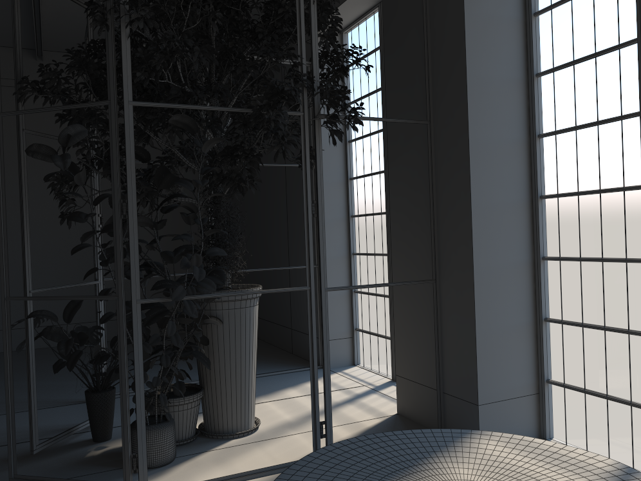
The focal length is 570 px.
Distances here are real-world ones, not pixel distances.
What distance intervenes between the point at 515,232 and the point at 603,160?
0.71 metres

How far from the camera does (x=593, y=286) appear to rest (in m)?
3.60

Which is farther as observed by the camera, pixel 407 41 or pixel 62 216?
pixel 407 41

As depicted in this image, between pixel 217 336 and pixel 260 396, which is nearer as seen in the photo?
pixel 217 336

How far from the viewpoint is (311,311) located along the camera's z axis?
3.66 m

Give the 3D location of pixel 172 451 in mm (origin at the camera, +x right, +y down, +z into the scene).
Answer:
(-981, 1397, 3781)

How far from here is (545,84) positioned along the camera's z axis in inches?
153

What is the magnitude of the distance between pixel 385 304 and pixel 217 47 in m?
3.06

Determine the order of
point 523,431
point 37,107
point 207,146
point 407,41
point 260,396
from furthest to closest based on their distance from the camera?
point 37,107
point 260,396
point 407,41
point 523,431
point 207,146

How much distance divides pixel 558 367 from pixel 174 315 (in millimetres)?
2709

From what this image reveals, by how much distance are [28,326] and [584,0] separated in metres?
4.19

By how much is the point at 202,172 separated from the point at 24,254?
4.96 ft

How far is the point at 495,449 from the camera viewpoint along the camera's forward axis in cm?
285

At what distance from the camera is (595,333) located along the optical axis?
11.8 feet

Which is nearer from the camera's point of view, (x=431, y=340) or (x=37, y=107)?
(x=431, y=340)

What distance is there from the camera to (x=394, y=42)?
177 inches

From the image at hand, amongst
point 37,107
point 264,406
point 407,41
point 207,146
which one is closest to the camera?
point 207,146

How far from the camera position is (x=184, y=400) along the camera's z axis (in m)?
4.04

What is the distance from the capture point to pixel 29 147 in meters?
3.05

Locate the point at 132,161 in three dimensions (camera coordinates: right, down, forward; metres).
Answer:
(-1.06, -0.45, 3.21)

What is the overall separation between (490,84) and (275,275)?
176 inches

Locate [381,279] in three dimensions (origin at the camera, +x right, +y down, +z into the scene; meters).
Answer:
(0.63, 0.40, 5.89)

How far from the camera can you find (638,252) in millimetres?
3310
